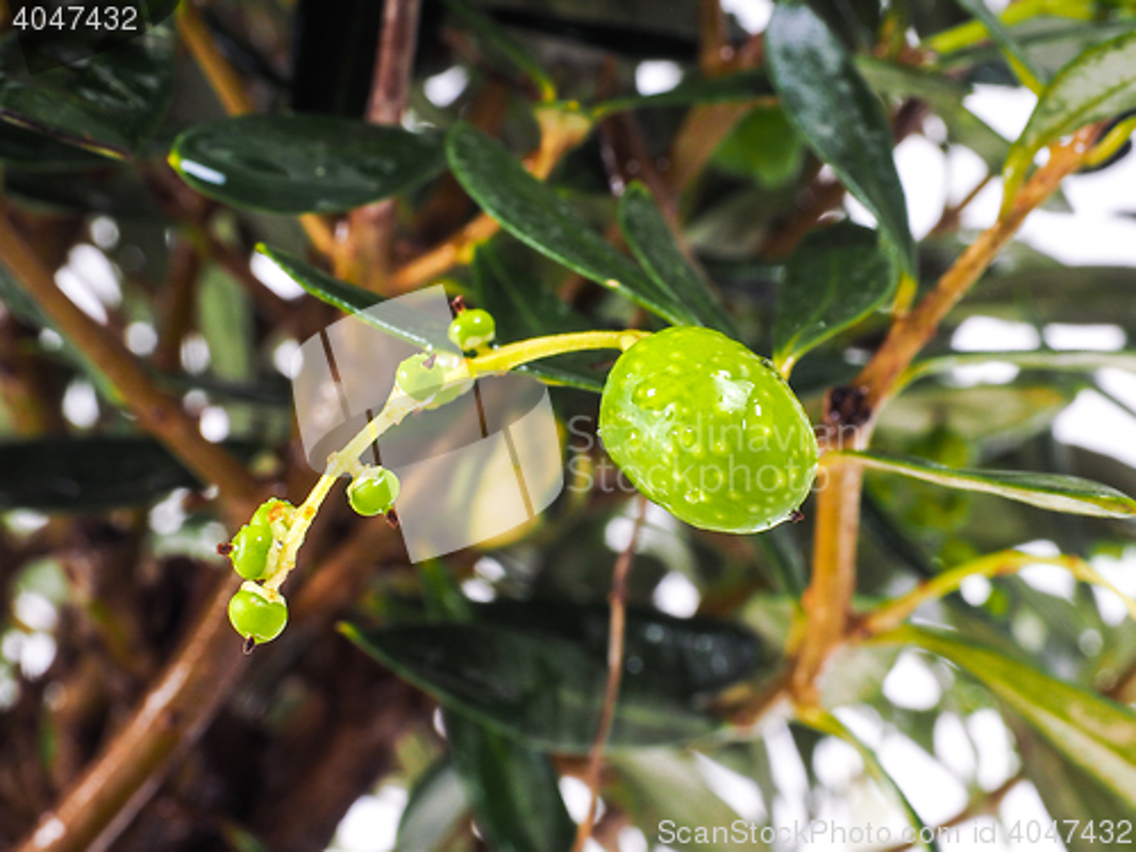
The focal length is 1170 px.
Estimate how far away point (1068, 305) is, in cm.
18.0
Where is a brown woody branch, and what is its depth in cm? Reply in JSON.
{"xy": [875, 396], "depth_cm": 11.6}
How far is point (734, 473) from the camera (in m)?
0.079
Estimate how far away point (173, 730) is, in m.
0.144
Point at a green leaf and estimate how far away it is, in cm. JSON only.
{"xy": [528, 685], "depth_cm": 14.2}
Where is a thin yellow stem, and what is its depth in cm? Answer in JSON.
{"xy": [412, 405], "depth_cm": 8.4}
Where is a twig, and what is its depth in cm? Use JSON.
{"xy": [966, 271], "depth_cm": 11.2}
